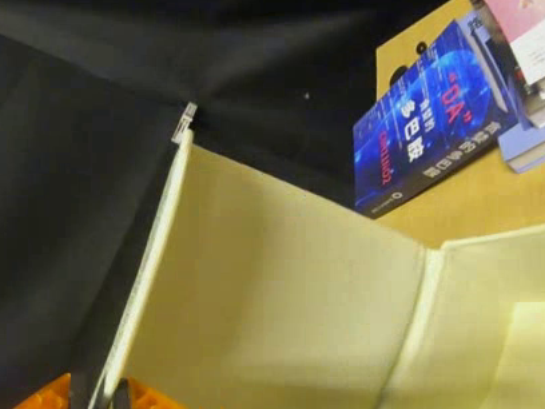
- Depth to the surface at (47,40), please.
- 0.837 metres.
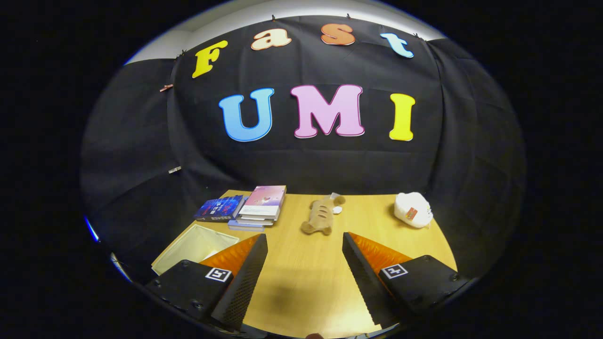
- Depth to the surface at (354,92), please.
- 0.617 metres.
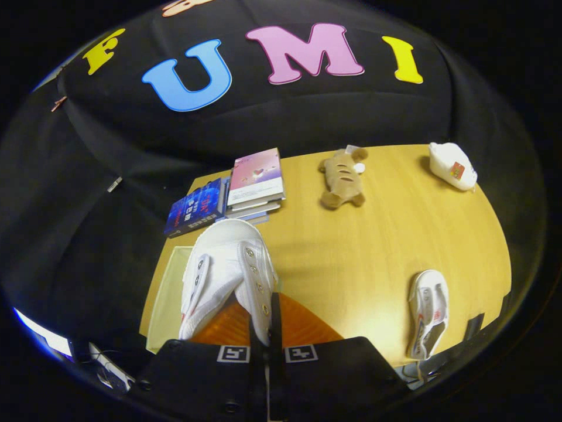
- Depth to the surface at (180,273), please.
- 0.348 metres.
